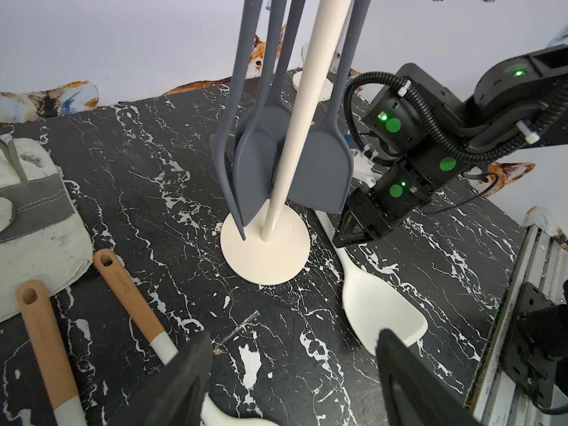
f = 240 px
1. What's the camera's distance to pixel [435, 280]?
15.8 inches
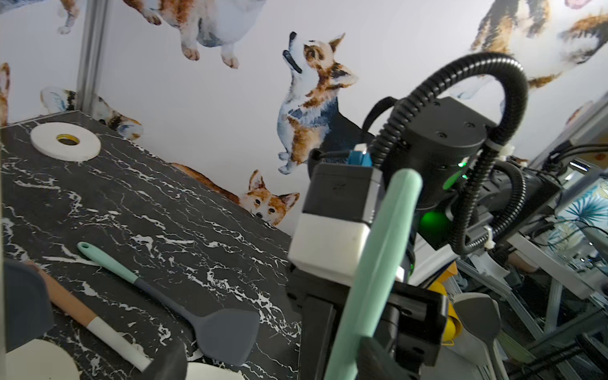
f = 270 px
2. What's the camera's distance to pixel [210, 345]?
15.1 inches
